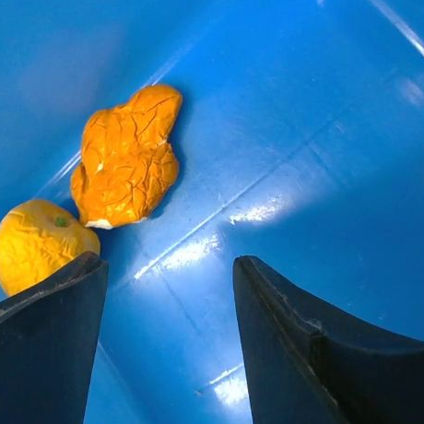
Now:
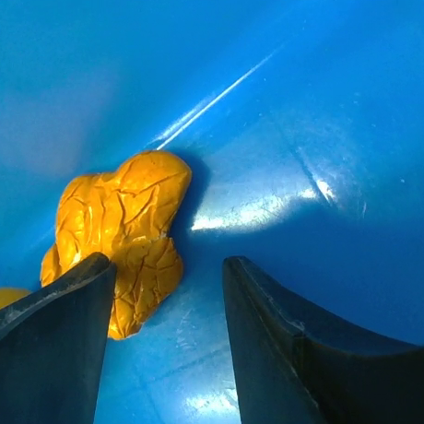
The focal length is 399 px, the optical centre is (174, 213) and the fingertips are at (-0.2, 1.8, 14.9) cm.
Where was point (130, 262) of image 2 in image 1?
[141, 161]
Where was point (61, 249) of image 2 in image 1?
[86, 163]
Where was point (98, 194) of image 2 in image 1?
[115, 117]
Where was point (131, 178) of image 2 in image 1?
[140, 103]
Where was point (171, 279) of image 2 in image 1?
[172, 172]
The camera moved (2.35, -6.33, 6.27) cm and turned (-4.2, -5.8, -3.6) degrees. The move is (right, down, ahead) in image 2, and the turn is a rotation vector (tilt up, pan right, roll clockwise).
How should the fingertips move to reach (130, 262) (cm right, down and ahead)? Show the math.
In image 1: (141, 161)
Lens distortion: small
Without the rotation = (141, 161) rotated by (4.2, 5.8, 3.6) degrees = (186, 130)
Shift in y = 130 - 262 = -132 px
Pixels from centre = 130 - 213 = -83 px
Depth = (focal length × move down - pixels from centre × move ahead) / shift = (399 × (-6.33) - (-83) × 6.27) / (-132) = (-2525.67 - (-520.41)) / (-132) = -2005.26 / (-132) = 15.2 cm
Right of the camera = (x - centre x) × depth / focal length = (130 - 174) × 15.2 / 399 = -1.7 cm
Down from the camera = (y - centre y) × depth / focal length = (262 - 213) × 15.2 / 399 = 1.9 cm
From the fingertips = (right, down, depth) - fingertips = (-1.7, 1.9, 15.2) - (-0.2, 1.8, 14.9) = (-1.5, 0.1, 0.3) cm
If I closed now, would that point be between the fingertips? yes
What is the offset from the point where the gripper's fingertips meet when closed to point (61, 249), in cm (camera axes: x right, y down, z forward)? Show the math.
In image 1: (86, 163)
Lens distortion: small
Without the rotation = (86, 163) rotated by (4.2, 5.8, 3.6) degrees = (131, 130)
Shift in y = 130 - 249 = -119 px
Pixels from centre = 130 - 213 = -83 px
Depth = (focal length × move down - pixels from centre × move ahead) / shift = (399 × (-6.33) - (-83) × 6.27) / (-119) = (-2525.67 - (-520.41)) / (-119) = -2005.26 / (-119) = 16.9 cm
Right of the camera = (x - centre x) × depth / focal length = (61 - 174) × 16.9 / 399 = -4.8 cm
Down from the camera = (y - centre y) × depth / focal length = (249 - 213) × 16.9 / 399 = 1.5 cm
From the fingertips = (right, down, depth) - fingertips = (-4.8, 1.5, 16.9) - (-0.2, 1.8, 14.9) = (-4.6, -0.3, 2.0) cm
If I closed now, would that point be between the fingertips? maybe
